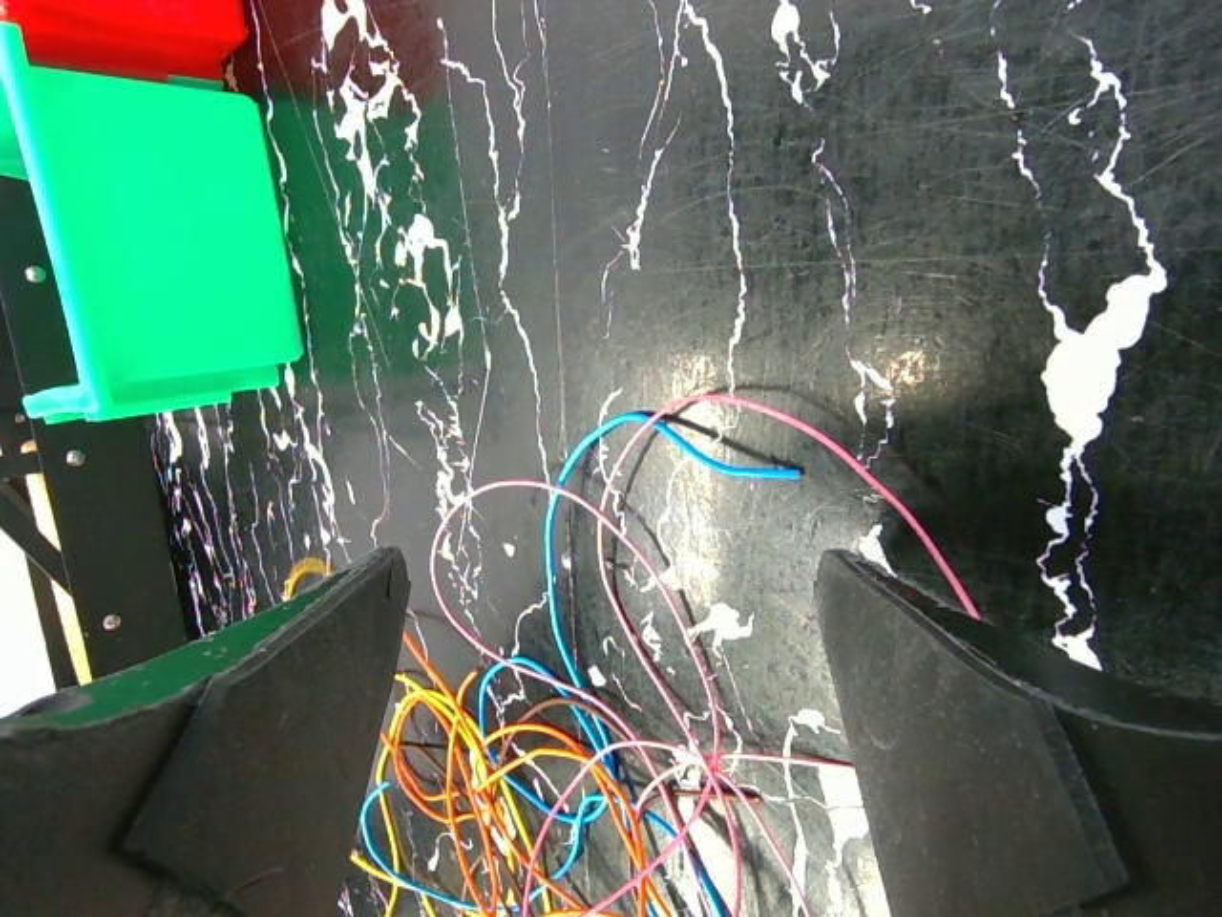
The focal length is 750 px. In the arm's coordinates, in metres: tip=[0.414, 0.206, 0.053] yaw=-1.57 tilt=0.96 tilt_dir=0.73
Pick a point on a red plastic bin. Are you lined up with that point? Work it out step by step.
Red plastic bin: at (146, 39)
Spot straight below the gripper: (727, 521)
Offset right in the image ≈ -0.223 m
Offset up in the image ≈ 0.145 m
Image right, in the arm's axes = (cos(yaw), sin(yaw)) = (cos(-1.57), sin(-1.57)) = (0.001, -1.000)
Image up, in the arm's axes = (-sin(yaw), cos(yaw)) = (1.000, 0.001)
Move = offset right × image right + offset up × image up = -0.223 × (0.001, -1.000) + 0.145 × (1.000, 0.001) = (0.145, 0.223) m
Target = tip + move = (0.414, 0.206) + (0.145, 0.223) = (0.559, 0.429) m
Distance to move = √(0.145² + 0.223²) = 0.266 m
Lined up (within 0.02 m)? 0.266 ≥ 0.02, so no
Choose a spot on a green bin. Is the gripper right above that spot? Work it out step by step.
Green bin: at (146, 172)
Spot straight below the gripper: (727, 521)
Offset right in the image ≈ -0.207 m
Offset up in the image ≈ 0.097 m
Image right, in the arm's axes = (cos(yaw), sin(yaw)) = (cos(-1.57), sin(-1.57)) = (0.001, -1.000)
Image up, in the arm's axes = (-sin(yaw), cos(yaw)) = (1.000, 0.001)
Move = offset right × image right + offset up × image up = -0.207 × (0.001, -1.000) + 0.097 × (1.000, 0.001) = (0.097, 0.207) m
Target = tip + move = (0.414, 0.206) + (0.097, 0.207) = (0.511, 0.413) m
Distance to move = √(0.097² + 0.207²) = 0.229 m
Lined up (within 0.02 m)? 0.229 ≥ 0.02, so no
